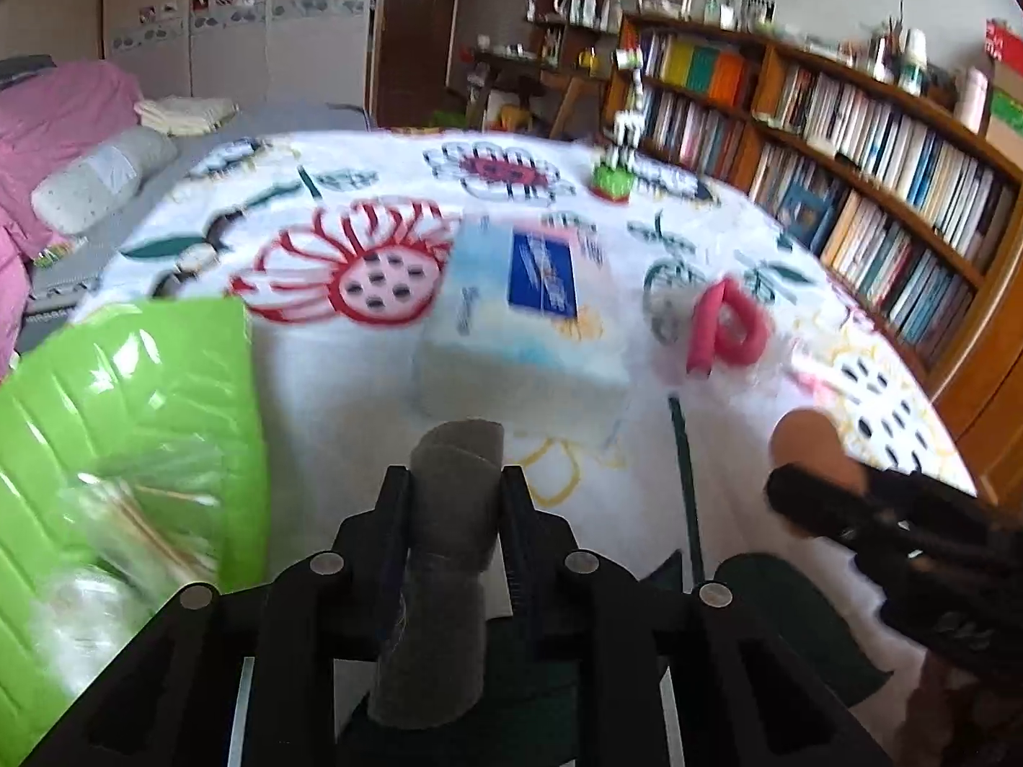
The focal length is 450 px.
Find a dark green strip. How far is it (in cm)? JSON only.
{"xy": [673, 401], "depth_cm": 23.1}
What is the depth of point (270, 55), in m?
2.584
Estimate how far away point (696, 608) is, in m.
0.062
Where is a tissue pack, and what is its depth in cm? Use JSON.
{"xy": [521, 345], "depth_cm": 17.4}
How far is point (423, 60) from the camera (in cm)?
415.5
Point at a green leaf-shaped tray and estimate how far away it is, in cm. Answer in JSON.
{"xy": [137, 378], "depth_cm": 17.3}
